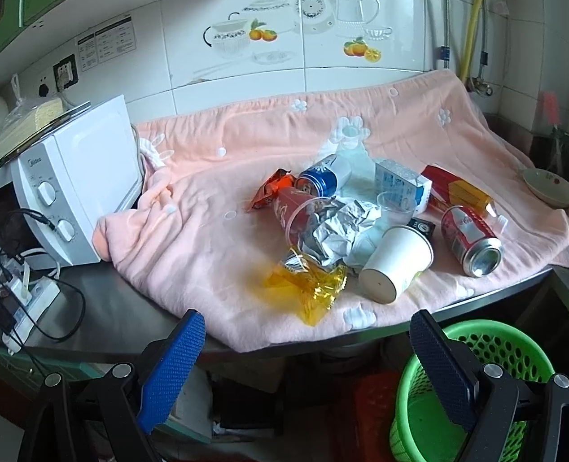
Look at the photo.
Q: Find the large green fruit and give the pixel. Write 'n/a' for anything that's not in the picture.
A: n/a
Q: Where in the image can you see the blue can? Write 'n/a' for anything that's not in the picture.
A: (321, 178)
